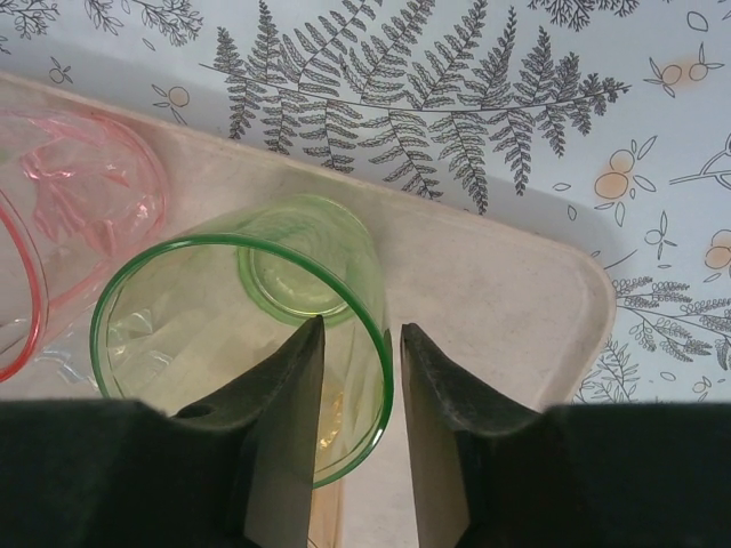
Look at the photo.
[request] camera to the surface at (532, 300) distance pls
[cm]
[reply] Around 20 centimetres.
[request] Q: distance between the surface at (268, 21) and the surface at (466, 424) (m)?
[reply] About 0.17 metres.
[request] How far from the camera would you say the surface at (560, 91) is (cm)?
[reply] Estimated at 17 centimetres.
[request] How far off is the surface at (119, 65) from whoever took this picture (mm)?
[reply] I'd say 181 millimetres.
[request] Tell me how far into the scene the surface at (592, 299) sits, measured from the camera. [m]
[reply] The camera is 0.20 metres from the surface at (592, 299).
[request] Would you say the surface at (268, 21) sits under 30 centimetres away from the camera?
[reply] yes
